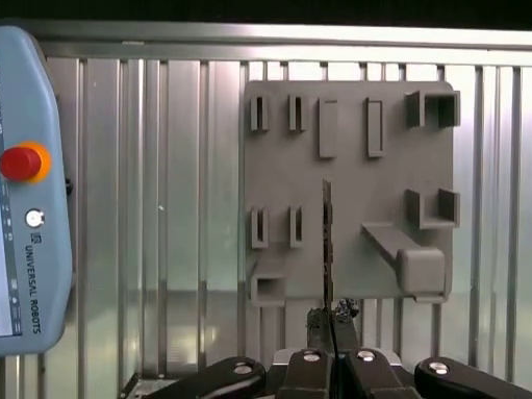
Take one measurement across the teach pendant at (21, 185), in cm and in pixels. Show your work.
True size ≈ 29.0 cm
Endpoints: (21, 30), (21, 353)
Size in pixels = 353 - 30 = 323 px
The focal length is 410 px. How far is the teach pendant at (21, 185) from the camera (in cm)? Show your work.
Distance = focal length * true size / size in pixels = 410 * 29.0 / 323 = 36.8 cm
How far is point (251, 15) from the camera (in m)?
1.19
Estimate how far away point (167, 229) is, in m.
0.41
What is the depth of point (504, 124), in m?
0.42
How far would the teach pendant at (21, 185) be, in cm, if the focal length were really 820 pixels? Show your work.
Distance = focal length * true size / size in pixels = 820 * 29.0 / 323 = 73.6 cm
